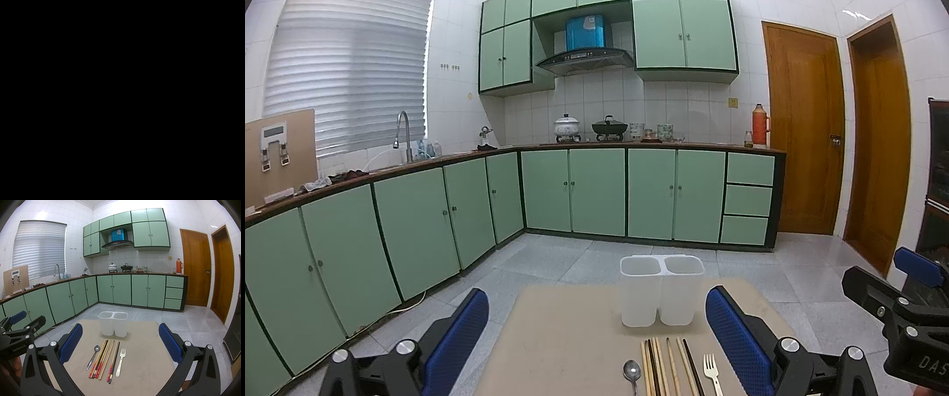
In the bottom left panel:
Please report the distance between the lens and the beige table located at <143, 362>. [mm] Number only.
304
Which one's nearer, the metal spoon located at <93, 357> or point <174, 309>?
metal spoon located at <93, 357>
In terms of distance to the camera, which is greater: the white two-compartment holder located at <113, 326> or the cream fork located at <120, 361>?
white two-compartment holder
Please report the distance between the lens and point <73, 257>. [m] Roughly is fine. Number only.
2.08
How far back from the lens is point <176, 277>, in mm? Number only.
1523
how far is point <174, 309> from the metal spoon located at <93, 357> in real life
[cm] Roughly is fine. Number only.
187
